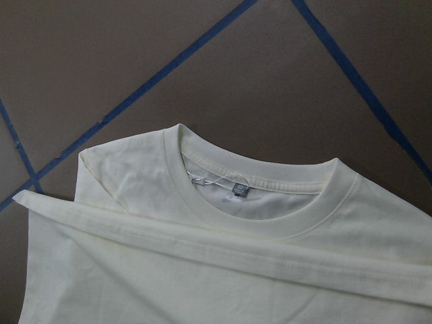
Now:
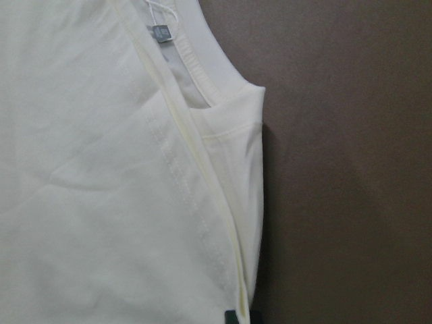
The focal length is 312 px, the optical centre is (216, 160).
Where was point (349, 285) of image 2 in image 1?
out of view
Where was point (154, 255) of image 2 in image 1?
out of view
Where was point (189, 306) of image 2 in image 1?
out of view
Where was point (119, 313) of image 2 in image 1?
out of view
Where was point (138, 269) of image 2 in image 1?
out of view
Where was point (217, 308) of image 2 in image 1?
out of view
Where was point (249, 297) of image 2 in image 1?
out of view
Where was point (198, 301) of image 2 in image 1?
out of view
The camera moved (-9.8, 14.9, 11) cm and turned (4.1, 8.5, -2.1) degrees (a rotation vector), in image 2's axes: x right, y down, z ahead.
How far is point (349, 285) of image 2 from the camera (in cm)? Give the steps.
Match in image 1: out of view, so can't triangulate
Depth ~ 18.6 cm
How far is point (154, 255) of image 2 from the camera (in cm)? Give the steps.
Match in image 1: out of view, so can't triangulate
Depth ~ 20.4 cm
